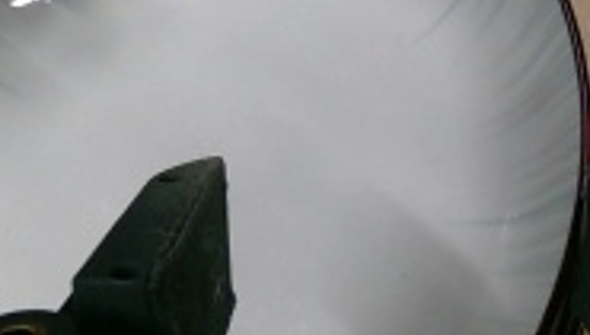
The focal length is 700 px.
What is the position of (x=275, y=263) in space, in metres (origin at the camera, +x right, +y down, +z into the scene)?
(-0.004, 0.023, 0.166)

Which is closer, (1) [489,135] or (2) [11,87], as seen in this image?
(1) [489,135]

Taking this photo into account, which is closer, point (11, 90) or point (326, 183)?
point (326, 183)

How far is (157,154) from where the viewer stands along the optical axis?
0.190m

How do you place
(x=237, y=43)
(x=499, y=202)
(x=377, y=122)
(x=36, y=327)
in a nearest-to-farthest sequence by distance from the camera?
(x=36, y=327) → (x=499, y=202) → (x=377, y=122) → (x=237, y=43)

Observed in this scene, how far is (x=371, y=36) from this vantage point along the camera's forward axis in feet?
0.553

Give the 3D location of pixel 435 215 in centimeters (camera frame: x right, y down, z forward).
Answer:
(3.1, 1.1, 15.1)

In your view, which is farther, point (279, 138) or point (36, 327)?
point (279, 138)

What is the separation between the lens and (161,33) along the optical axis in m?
0.196

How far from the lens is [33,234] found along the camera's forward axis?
194 millimetres

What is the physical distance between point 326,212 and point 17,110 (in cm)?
9.6

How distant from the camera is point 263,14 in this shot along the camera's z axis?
18.4cm

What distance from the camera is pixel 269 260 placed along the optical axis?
167 mm

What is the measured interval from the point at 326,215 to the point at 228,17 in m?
0.062

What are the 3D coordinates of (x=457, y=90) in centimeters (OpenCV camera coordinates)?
(3.6, -1.7, 15.2)

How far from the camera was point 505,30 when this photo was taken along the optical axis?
5.54 inches

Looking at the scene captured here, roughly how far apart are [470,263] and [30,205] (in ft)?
0.401

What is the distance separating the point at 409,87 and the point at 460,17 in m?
0.020

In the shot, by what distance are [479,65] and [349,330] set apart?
0.065 meters

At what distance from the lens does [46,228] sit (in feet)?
0.635

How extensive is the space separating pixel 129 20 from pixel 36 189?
2.11 inches

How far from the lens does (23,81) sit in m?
0.201

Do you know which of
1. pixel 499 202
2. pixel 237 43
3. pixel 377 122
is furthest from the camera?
pixel 237 43
